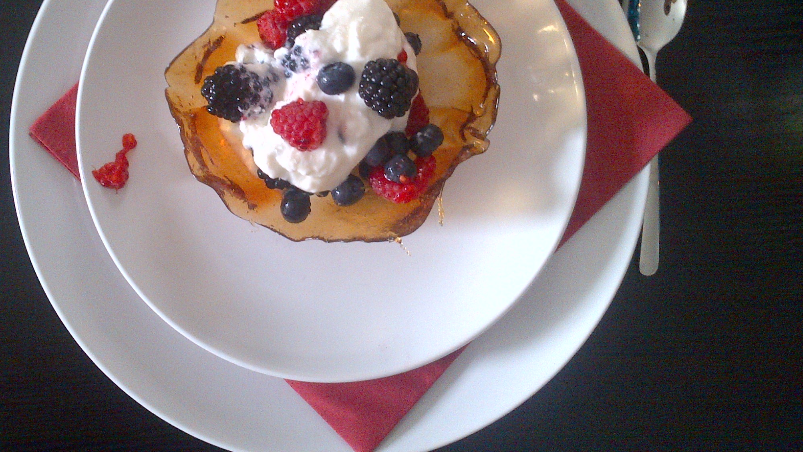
Please give distance of the smaller white plate seen at 326,278 from the point at 662,9. Answer in millimeters.
roughly 187 millimetres
How far into the scene is the blackberry seen at 235,92, counting from the camera (millimeters)?
roughly 311 millimetres
Depth of the metal spoon from the viewer (millimeters)?
roughly 350 millimetres
Camera distance of the smaller white plate seen at 326,278 (millimeters)?
roughly 339 millimetres
how far is it the blackberry seen at 235,92 to the red paper napkin seen at 604,79
Answer in millimeters.
roughly 151 millimetres
Distance of the white dinner plate seen at 190,365 from the lens (millimeters)?
roughly 342 millimetres
